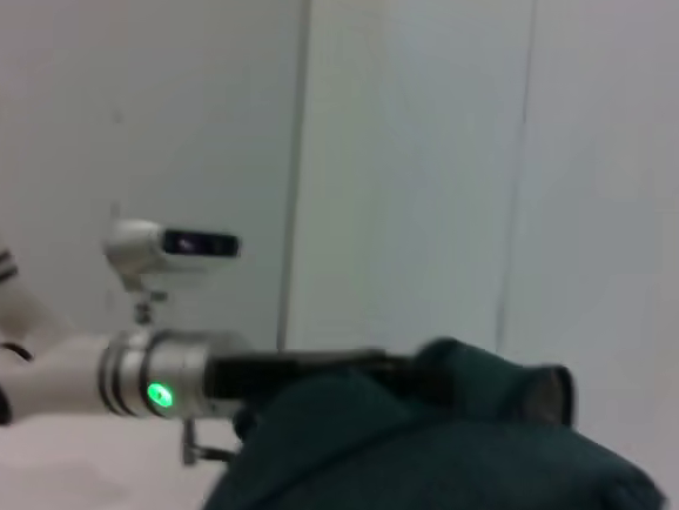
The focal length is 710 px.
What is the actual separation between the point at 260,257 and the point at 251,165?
0.204 meters

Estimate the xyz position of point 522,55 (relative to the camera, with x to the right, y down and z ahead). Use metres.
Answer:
(0.207, -0.226, 0.805)

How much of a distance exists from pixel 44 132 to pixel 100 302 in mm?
362

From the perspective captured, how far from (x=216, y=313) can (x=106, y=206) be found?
1.056 feet

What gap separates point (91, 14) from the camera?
1419 millimetres

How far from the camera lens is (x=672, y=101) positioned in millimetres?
621

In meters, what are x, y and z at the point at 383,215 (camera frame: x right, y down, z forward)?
(0.069, -0.062, 1.110)

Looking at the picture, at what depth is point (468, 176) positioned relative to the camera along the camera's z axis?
2.947 ft

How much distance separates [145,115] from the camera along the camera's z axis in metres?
1.474

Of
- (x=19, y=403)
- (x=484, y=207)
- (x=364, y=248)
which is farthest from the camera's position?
(x=364, y=248)

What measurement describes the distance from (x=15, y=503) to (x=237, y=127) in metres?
1.037

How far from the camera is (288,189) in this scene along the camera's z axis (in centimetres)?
155.5

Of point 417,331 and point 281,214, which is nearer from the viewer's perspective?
point 417,331

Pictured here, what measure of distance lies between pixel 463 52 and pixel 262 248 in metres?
0.777

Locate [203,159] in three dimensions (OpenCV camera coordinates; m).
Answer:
(-0.286, -0.202, 1.514)

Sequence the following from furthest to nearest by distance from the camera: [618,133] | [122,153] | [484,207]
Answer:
1. [122,153]
2. [484,207]
3. [618,133]

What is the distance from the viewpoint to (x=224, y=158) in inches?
59.93

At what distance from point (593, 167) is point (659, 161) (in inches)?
3.06

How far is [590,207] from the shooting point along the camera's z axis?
708mm

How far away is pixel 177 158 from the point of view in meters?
1.503

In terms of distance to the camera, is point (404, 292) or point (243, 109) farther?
point (243, 109)

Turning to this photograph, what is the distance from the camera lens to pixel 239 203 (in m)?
1.545

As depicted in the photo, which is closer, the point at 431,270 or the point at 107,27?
the point at 431,270
